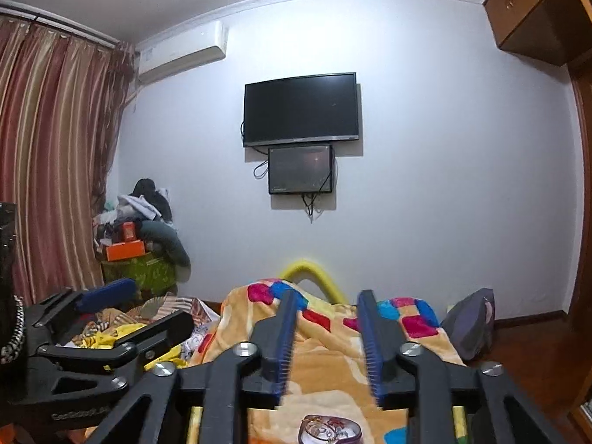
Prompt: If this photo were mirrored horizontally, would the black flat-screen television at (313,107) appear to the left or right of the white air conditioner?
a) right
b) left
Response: b) left

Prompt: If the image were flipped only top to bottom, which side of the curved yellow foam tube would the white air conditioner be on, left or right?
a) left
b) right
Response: a) left

